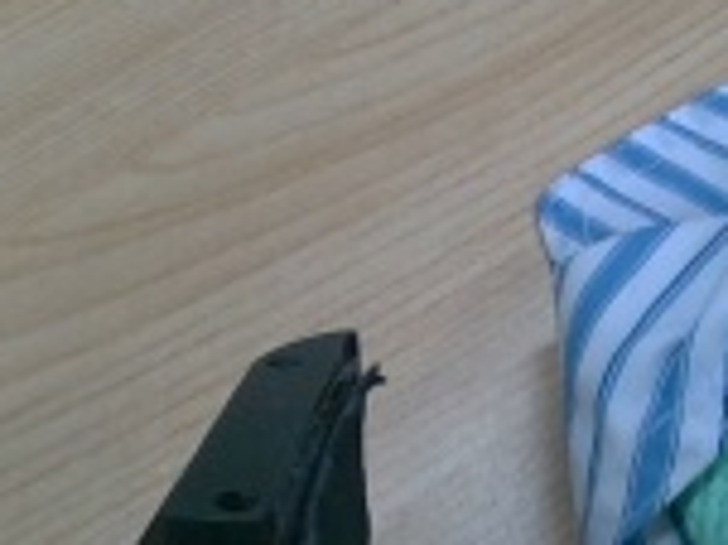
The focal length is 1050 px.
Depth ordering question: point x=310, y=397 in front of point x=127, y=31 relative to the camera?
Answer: yes
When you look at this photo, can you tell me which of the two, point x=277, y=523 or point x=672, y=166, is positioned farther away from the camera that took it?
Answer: point x=672, y=166
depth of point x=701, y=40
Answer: 17.5cm
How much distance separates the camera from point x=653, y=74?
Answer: 17.2cm
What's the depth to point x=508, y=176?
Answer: 16.5cm
